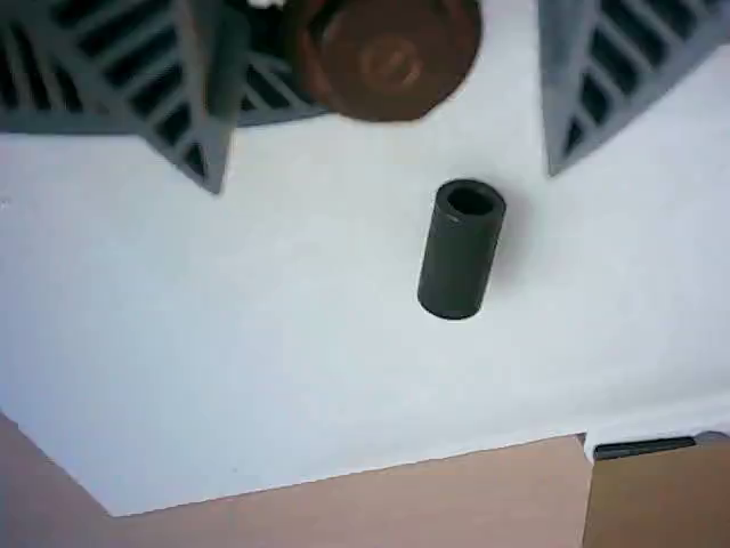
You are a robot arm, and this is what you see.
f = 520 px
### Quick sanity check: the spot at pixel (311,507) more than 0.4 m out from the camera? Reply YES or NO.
NO.

